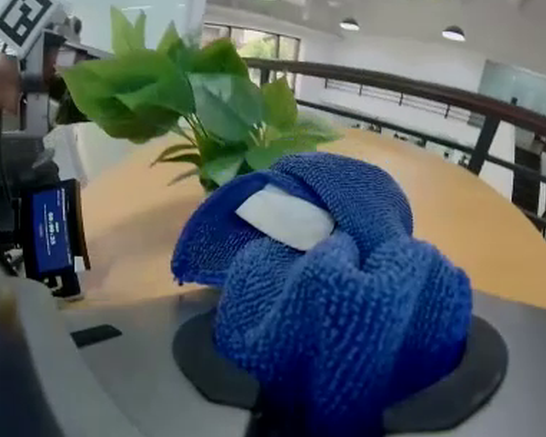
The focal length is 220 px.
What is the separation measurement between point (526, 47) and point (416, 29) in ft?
9.843

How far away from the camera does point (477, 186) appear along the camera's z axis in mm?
418

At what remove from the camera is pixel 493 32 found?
2056mm

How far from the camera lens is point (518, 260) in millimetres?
232

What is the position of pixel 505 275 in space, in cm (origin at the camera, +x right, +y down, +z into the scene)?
(34.5, 11.9, 22.2)

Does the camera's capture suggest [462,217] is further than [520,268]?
Yes

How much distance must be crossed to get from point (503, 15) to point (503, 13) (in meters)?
0.037

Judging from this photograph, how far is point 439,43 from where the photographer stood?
3219mm

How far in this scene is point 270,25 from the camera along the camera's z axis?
4.107 meters

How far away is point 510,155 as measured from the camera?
2054 millimetres

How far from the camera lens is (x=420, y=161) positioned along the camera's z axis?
554mm

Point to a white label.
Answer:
[285, 217]

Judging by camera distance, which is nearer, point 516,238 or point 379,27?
point 516,238

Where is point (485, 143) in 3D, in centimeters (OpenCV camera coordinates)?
(78.4, -24.6, 52.5)

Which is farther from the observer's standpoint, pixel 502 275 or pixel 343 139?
pixel 343 139

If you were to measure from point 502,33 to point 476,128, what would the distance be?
268.3cm

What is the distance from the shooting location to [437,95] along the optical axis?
57.9cm

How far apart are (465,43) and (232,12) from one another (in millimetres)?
5791
